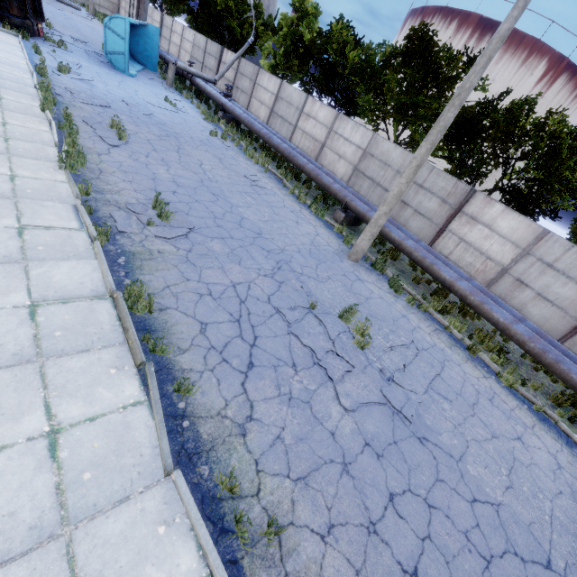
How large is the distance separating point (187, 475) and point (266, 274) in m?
4.80

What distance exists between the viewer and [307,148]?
58.9 feet

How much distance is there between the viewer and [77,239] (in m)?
5.55

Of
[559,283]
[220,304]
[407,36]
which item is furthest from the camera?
[407,36]

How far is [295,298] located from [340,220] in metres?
7.17

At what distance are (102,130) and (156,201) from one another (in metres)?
5.01

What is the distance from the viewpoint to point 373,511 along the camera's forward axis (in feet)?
13.1

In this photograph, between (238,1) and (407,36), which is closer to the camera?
(407,36)

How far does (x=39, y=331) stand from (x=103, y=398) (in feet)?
4.50

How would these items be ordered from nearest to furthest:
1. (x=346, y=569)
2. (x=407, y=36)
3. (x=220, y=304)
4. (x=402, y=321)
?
(x=346, y=569) < (x=220, y=304) < (x=402, y=321) < (x=407, y=36)

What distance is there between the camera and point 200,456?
3.60m

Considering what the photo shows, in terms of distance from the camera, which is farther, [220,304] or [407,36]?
[407,36]

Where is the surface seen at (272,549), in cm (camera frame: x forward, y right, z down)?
(320, -18, 290)

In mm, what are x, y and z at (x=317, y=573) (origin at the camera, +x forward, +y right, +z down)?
(3205, 326, 3170)

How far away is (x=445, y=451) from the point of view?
212 inches

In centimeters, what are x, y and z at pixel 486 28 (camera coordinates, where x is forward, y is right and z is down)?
(6134, 4208, -5531)

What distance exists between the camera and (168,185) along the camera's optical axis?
891 centimetres

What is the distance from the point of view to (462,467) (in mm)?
5250

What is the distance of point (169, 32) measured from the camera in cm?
3012

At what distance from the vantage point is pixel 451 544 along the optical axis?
161 inches

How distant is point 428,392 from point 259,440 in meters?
4.32

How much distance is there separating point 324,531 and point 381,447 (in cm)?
175

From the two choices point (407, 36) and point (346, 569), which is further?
point (407, 36)
